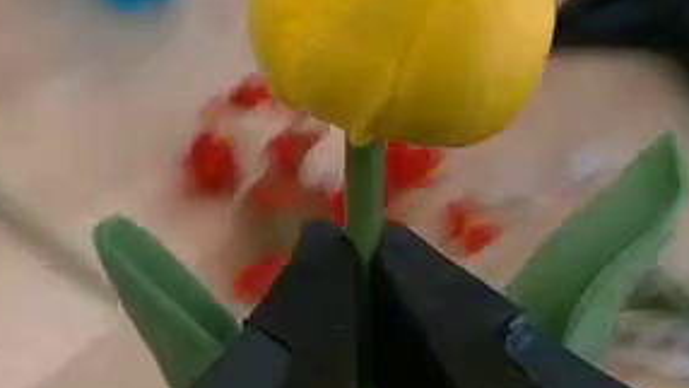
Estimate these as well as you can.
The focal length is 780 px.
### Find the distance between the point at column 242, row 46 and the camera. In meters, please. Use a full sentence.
The estimated depth of the point at column 242, row 46 from the camera is 0.414 meters.

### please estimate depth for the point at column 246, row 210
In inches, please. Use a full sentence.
Relative to the camera, the point at column 246, row 210 sits at a depth of 14.5 inches.

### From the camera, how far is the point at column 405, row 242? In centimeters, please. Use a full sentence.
The point at column 405, row 242 has a depth from the camera of 9.6 centimeters.

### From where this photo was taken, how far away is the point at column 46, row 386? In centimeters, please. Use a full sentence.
The point at column 46, row 386 is at a depth of 28.9 centimeters.

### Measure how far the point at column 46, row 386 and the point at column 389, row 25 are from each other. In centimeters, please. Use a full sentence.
From the point at column 46, row 386 to the point at column 389, row 25 it is 24.8 centimeters.

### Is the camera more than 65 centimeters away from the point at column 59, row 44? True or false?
False

